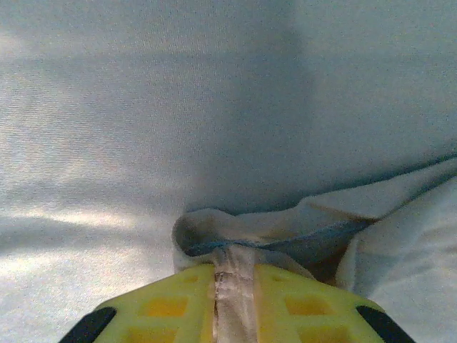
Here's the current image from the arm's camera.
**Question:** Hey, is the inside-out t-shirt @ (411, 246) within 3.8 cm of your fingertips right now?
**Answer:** nope

